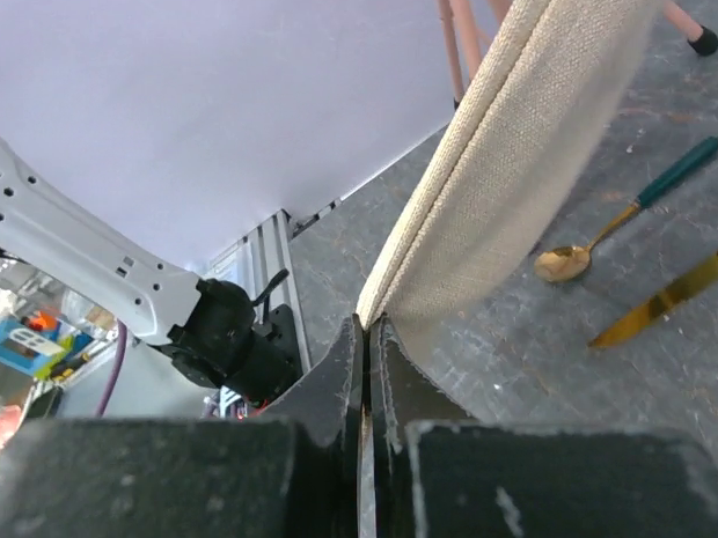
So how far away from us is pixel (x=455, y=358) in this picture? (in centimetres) Around 43.3 centimetres.
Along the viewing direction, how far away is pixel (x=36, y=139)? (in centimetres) Approximately 65.4 centimetres.
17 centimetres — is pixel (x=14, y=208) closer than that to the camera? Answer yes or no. No
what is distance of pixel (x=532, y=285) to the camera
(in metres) About 0.431 metres.
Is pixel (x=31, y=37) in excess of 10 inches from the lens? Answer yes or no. Yes
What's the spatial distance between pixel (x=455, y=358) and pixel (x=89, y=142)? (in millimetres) The distance is about 556 millimetres.
